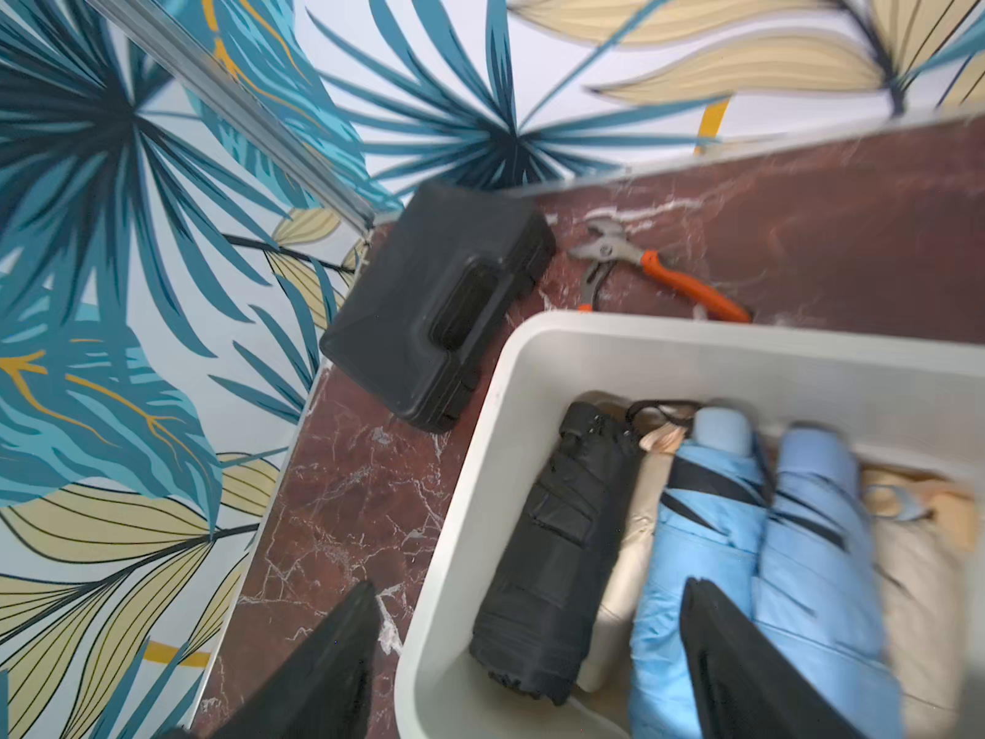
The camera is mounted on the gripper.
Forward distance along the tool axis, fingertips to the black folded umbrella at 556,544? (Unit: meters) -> 0.106
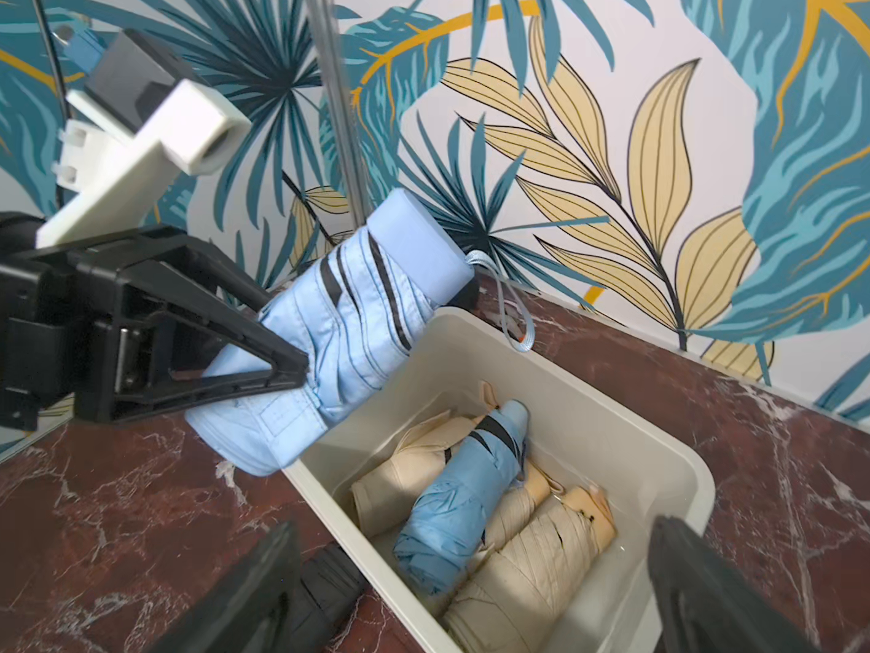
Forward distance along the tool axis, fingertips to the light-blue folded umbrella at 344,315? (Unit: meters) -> 0.113
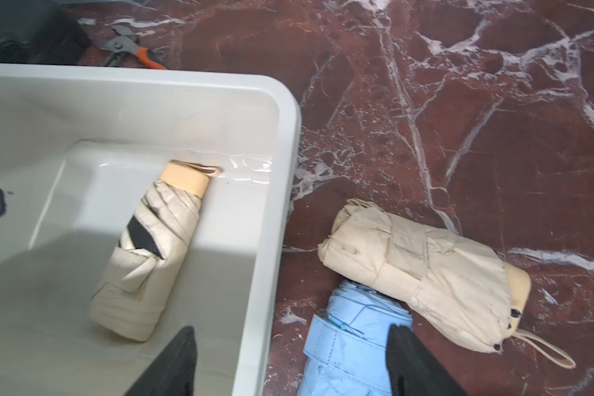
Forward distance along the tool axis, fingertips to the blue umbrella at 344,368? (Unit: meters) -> 0.082
